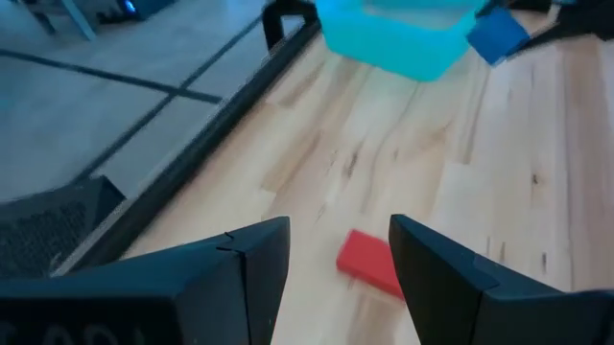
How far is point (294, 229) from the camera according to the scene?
0.264 m

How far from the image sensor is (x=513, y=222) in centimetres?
24.2

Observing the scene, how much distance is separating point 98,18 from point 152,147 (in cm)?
202.9

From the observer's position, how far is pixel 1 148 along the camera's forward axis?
1.851m

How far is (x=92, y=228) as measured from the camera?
63.8cm

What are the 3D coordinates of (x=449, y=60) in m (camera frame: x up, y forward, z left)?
(0.136, 0.365, -0.165)

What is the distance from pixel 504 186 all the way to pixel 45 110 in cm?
267.8

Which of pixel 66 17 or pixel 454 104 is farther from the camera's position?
pixel 66 17

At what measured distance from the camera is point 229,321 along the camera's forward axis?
5.2cm

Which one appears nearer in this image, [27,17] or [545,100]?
[545,100]

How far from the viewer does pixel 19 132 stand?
193.3 centimetres

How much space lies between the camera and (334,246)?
249 millimetres

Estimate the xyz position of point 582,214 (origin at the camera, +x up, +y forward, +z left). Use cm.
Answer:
(-3.0, 23.9, -21.2)

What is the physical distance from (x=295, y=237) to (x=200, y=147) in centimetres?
14.6

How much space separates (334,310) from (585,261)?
0.592 ft

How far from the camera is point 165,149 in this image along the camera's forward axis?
65.54 inches

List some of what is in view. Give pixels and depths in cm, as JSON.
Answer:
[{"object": "red block", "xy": [369, 261], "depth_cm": 22.1}]

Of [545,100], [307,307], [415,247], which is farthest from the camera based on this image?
[545,100]
